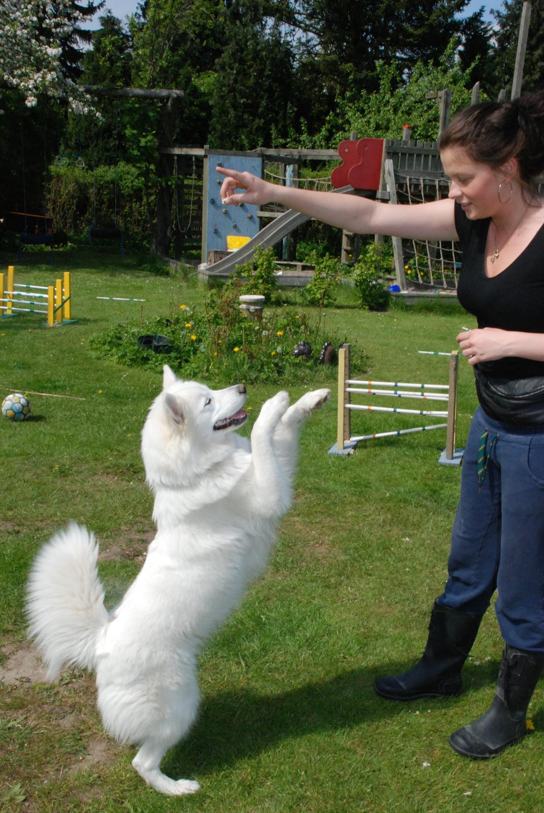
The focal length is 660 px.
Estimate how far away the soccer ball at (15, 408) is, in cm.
635.9
